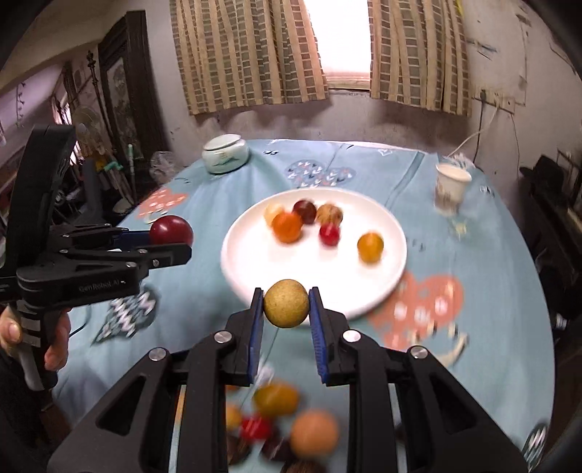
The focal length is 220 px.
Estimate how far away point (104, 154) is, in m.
1.545
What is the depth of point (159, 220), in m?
0.171
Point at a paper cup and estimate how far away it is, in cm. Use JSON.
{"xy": [453, 179], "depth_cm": 29.2}
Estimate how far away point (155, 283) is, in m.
0.314
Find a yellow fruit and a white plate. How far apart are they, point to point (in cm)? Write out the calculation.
Yellow fruit: at (286, 299), depth ≈ 11.0 cm
White plate: at (253, 258), depth ≈ 32.5 cm
Offset across the image ≈ 5.0 cm
Depth offset = 32.5 - 11.0 = 21.5 cm
Total distance = √(offset across the image² + depth offset²) = √(5.0² + 21.5²) = 22.1 cm
